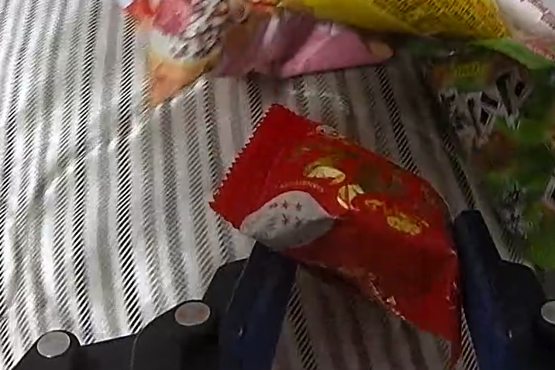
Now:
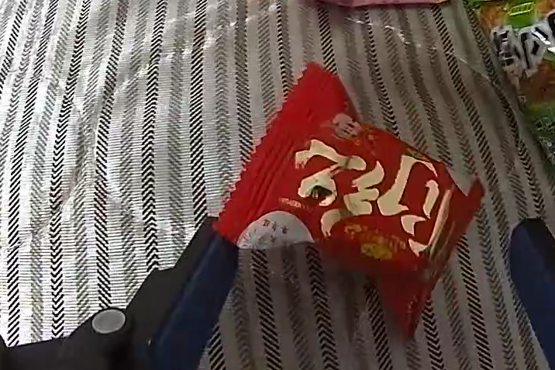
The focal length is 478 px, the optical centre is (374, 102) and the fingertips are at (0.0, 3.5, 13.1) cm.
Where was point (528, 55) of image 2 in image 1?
[477, 123]
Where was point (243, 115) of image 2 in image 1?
[171, 213]
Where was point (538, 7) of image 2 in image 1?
[484, 70]
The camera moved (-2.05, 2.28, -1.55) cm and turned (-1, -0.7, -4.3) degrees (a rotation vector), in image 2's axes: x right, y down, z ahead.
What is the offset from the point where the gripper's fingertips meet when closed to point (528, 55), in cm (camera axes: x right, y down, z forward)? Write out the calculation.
In image 1: (477, 123)
Lens distortion: small
Without the rotation = (477, 123) rotated by (1, 0.7, 4.3) degrees = (481, 123)
Disparity in y = 123 - 55 = 68 px
Pixels from centre = 123 - 102 = 21 px
Depth = (focal length * move down - pixels from centre * move ahead) / disparity = (478 * 2.28 - 21 * (-1.55)) / 68 = (1089.84 - (-32.55)) / 68 = 1122.39 / 68 = 16.5 cm
Right of the camera ≈ 5.5 cm
Down from the camera ≈ -1.7 cm
From the fingertips = (right, down, depth) - fingertips = (5.5, -1.7, 16.5) - (0.0, 3.5, 13.1) = (5.5, -5.2, 3.4) cm
Would the fingertips close on that exact spot? no
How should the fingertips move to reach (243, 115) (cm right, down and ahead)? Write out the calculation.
In image 1: (171, 213)
Lens distortion: too large to triangulate
Estimated depth ≈ 15.4 cm
Right of the camera = (x - centre x) * depth / focal length = (243 - 374) * 15.4 / 478 = -4.2 cm
Down from the camera = (y - centre y) * depth / focal length = (115 - 102) * 15.4 / 478 = 0.4 cm
From the fingertips = (right, down, depth) - fingertips = (-4.2, 0.4, 15.4) - (0.0, 3.5, 13.1) = (-4.2, -3.1, 2.3) cm
Would the fingertips close on that exact spot? no
